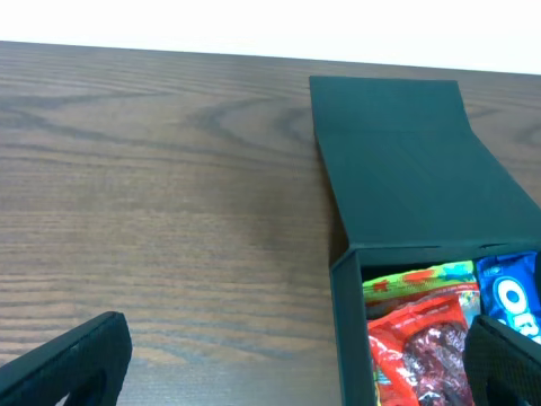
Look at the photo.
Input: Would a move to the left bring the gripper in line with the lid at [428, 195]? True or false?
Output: false
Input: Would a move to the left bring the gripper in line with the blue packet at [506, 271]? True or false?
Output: false
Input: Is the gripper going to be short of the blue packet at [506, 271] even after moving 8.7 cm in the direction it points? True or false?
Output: true
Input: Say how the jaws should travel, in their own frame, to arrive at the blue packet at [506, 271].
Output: It's 20.0 cm to the right, 13.7 cm down and 21.0 cm forward in the gripper's frame.
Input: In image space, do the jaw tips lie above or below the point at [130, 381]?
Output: In the photo, the jaw tips are above the point at [130, 381].
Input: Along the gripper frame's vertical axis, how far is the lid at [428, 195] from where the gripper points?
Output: The gripper's vertical error to the lid at [428, 195], expressed in its own frame, is 7.7 cm down.
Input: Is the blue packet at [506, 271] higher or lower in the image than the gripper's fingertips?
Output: The blue packet at [506, 271] is higher in the image.
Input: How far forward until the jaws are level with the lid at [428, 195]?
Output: About 25.1 cm, forward only.
